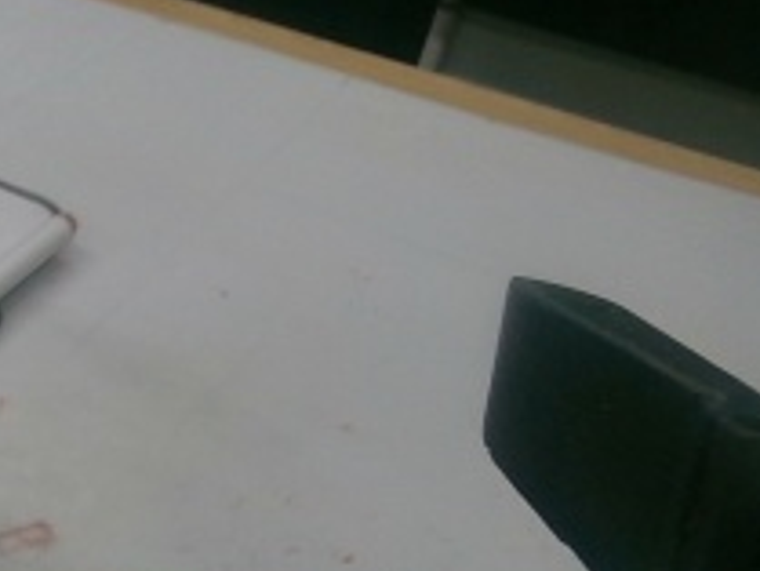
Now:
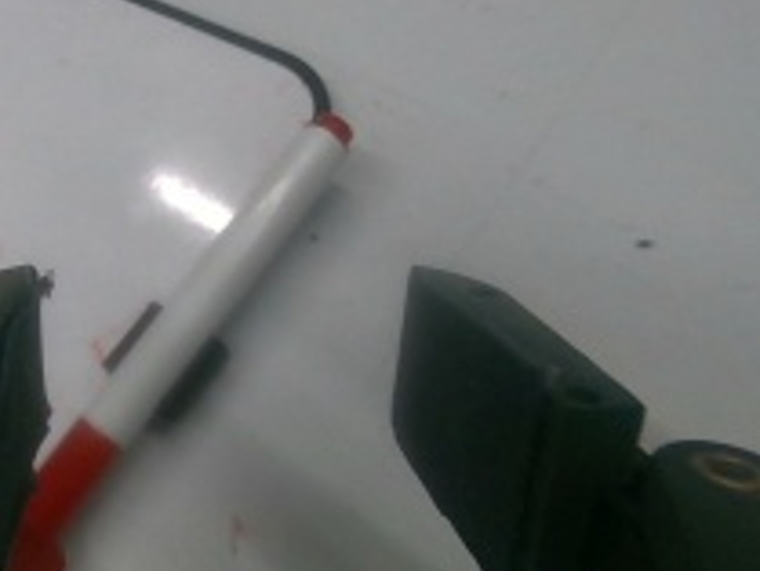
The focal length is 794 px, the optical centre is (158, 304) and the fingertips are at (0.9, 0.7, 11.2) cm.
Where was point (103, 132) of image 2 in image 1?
out of view
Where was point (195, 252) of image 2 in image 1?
out of view
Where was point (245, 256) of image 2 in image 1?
[11, 273]
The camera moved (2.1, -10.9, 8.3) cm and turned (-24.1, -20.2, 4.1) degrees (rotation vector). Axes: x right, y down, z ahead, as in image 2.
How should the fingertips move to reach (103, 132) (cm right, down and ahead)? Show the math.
Match in image 1: out of view, so can't triangulate
Depth: about 18.1 cm
Right of the camera = (x - centre x) * depth / focal length = (103 - 158) * 18.1 / 794 = -1.3 cm
Down from the camera = (y - centre y) * depth / focal length = (132 - 304) * 18.1 / 794 = -3.9 cm
From the fingertips = (right, down, depth) - fingertips = (-1.3, -3.9, 18.1) - (0.9, 0.7, 11.2) = (-2.2, -4.6, 6.9) cm
Between the fingers? no
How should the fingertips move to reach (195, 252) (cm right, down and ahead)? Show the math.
Match in image 1: out of view, so can't triangulate
Depth: about 16.2 cm
Right of the camera = (x - centre x) * depth / focal length = (195 - 158) * 16.2 / 794 = 0.8 cm
Down from the camera = (y - centre y) * depth / focal length = (252 - 304) * 16.2 / 794 = -1.1 cm
From the fingertips = (right, down, depth) - fingertips = (0.8, -1.1, 16.2) - (0.9, 0.7, 11.2) = (-0.1, -1.8, 5.0) cm
Between the fingers? no
